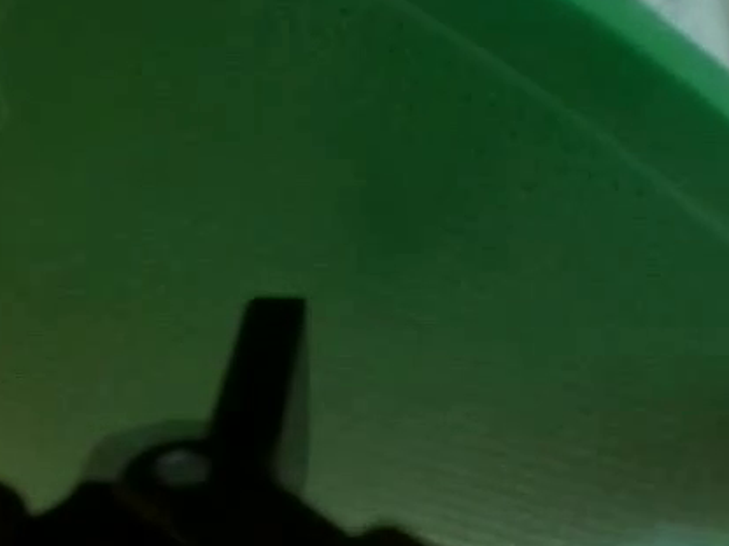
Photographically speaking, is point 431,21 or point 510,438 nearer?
point 431,21

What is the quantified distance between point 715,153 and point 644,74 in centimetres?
1.2

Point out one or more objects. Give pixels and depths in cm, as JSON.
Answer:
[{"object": "green lid", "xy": [325, 149], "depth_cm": 15.7}]

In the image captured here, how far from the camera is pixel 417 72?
0.483 ft

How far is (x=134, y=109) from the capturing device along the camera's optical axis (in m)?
0.163

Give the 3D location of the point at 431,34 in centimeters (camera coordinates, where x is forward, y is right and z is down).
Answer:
(14.4, 0.8, -2.7)

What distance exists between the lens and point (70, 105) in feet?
0.546

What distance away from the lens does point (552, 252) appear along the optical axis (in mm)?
156

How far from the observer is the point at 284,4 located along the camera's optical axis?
5.81 inches

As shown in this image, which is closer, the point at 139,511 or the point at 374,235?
the point at 139,511

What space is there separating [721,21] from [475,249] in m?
0.040

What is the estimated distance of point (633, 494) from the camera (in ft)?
0.578

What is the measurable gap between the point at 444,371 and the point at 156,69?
0.055 meters

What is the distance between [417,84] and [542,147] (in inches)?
0.64

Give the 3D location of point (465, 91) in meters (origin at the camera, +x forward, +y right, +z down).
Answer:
(0.147, 0.012, -0.021)

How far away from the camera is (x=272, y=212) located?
0.543 feet

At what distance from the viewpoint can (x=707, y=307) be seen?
6.07 inches

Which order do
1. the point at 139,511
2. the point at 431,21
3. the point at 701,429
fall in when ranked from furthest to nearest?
the point at 701,429 → the point at 431,21 → the point at 139,511
